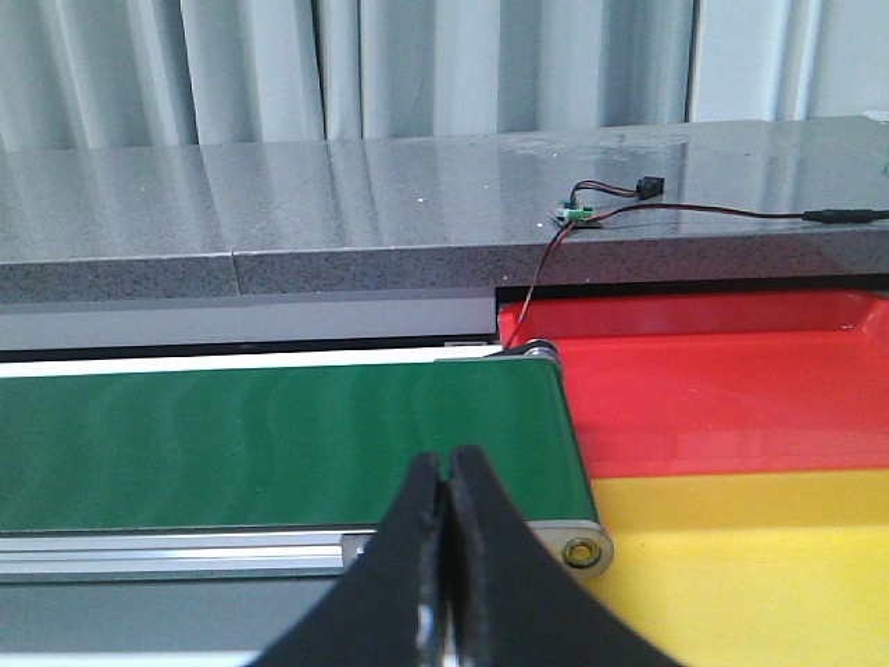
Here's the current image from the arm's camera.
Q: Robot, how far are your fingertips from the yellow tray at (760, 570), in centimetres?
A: 29.4
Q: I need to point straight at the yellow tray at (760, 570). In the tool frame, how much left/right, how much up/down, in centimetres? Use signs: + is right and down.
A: 15.6, 16.9
